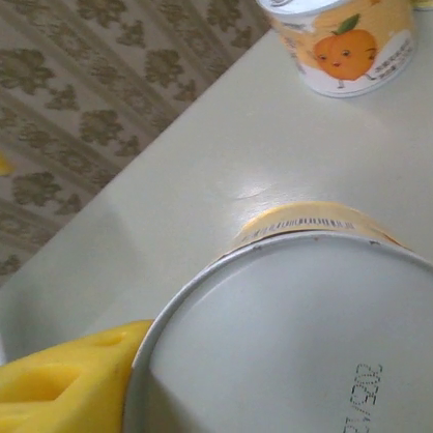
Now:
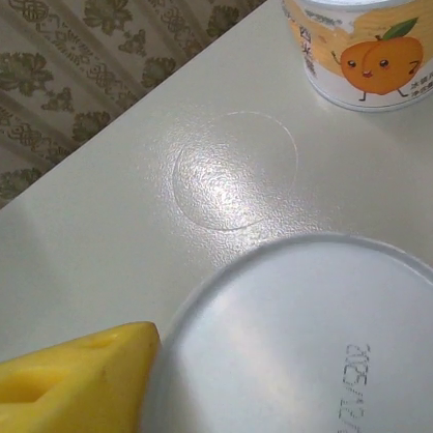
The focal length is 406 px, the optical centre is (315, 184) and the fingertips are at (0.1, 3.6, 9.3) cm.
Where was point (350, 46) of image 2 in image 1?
[316, 42]
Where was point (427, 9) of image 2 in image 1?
[366, 6]
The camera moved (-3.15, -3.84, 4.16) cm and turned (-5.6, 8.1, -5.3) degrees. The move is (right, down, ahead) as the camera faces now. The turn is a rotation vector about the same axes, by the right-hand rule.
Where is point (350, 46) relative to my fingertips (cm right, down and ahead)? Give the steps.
In image 1: (316, 42)
Lens distortion: small
Corrected for the turn = (316, 42) rotated by (5.6, -8.1, 5.3) degrees = (273, -8)
Shift in x = 273 - 350 = -77 px
Pixels from centre = 273 - 315 = -42 px
Depth = (focal length × move right - pixels from centre × move ahead) / shift = (406 × (-3.15) - (-42) × 4.16) / (-77) = (-1278.9 - (-174.72)) / (-77) = -1104.18 / (-77) = 14.3 cm
Right of the camera = (x - centre x) × depth / focal length = (350 - 315) × 14.3 / 406 = 1.2 cm
Down from the camera = (y - centre y) × depth / focal length = (46 - 184) × 14.3 / 406 = -4.9 cm
Offset = (right, down, depth) - fingertips = (1.2, -4.9, 14.3) - (0.1, 3.6, 9.3) = (1.1, -8.5, 5.0) cm
Is that point where the fingertips would close? no
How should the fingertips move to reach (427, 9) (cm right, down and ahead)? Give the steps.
In image 1: (366, 6)
Lens distortion: small
Corrected for the turn = (366, 6) rotated by (5.6, -8.1, 5.3) degrees = (328, -38)
Shift in x = 328 - 427 = -99 px
Pixels from centre = 328 - 315 = 13 px
Depth = (focal length × move right - pixels from centre × move ahead) / shift = (406 × (-3.15) - 13 × 4.16) / (-99) = (-1278.9 - 54.08) / (-99) = -1332.98 / (-99) = 13.5 cm
Right of the camera = (x - centre x) × depth / focal length = (427 - 315) × 13.5 / 406 = 3.7 cm
Down from the camera = (y - centre y) × depth / focal length = (9 - 184) × 13.5 / 406 = -5.8 cm
Offset = (right, down, depth) - fingertips = (3.7, -5.8, 13.5) - (0.1, 3.6, 9.3) = (3.6, -9.4, 4.2) cm
Is that point where the fingertips would close? no
